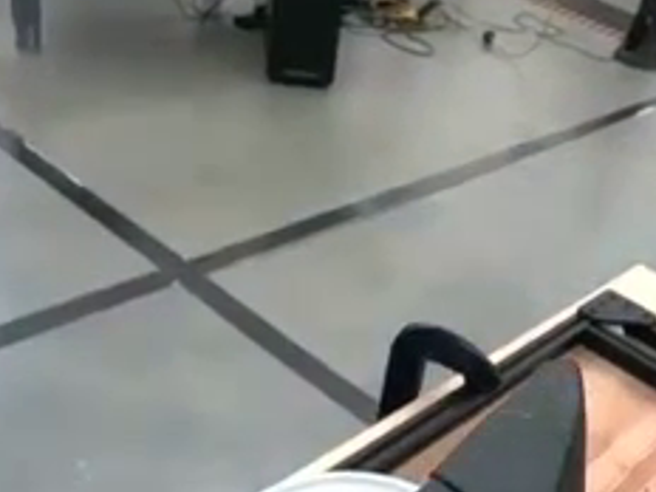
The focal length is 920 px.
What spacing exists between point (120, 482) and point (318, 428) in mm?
395

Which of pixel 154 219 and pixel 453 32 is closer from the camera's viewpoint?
pixel 154 219

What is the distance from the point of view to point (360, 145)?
3273mm

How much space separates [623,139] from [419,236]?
132.5cm

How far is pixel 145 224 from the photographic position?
2.669 meters

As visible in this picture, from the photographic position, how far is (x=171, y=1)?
4309 millimetres

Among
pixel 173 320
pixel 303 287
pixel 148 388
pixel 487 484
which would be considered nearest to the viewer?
pixel 487 484

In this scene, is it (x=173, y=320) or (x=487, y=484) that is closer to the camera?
(x=487, y=484)

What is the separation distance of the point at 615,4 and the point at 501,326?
3.467 m

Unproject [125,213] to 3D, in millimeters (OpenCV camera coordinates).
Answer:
(-529, -89, 2719)

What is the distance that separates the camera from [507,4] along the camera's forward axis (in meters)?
5.064

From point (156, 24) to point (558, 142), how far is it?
172.6 centimetres

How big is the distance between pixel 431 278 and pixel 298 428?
28.70 inches

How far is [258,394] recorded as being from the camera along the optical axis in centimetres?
209.9

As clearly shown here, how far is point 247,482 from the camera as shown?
6.122 ft

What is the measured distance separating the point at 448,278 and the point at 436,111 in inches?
48.41

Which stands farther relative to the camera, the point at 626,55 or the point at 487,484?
the point at 626,55

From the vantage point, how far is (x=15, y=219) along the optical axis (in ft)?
8.636

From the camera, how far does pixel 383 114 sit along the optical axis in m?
3.549

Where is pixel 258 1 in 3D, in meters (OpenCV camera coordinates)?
(-0.283, -1.086, 4.263)

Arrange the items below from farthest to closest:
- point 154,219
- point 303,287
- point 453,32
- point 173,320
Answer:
1. point 453,32
2. point 154,219
3. point 303,287
4. point 173,320

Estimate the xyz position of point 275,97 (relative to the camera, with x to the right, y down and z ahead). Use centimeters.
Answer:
(-17.4, -55.1, 354.8)

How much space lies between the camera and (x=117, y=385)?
6.852 feet
